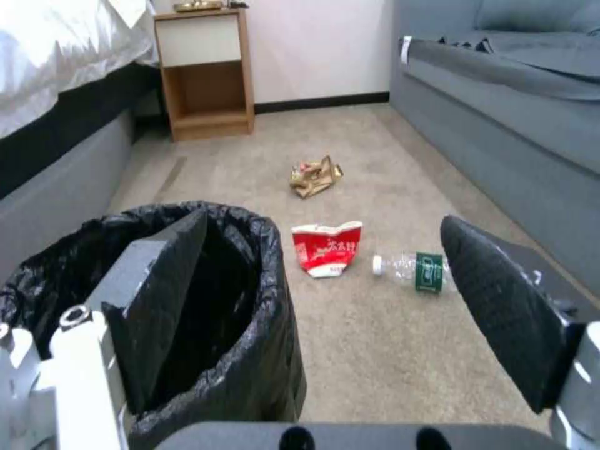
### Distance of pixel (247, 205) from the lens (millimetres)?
About 1002 millimetres.

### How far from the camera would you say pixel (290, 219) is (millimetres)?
About 920 millimetres.

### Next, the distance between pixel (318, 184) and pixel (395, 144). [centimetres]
About 49 centimetres.

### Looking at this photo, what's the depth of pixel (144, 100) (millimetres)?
About 1730 millimetres.

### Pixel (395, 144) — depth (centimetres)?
About 133 centimetres.

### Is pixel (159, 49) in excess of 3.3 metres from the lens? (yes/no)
No.

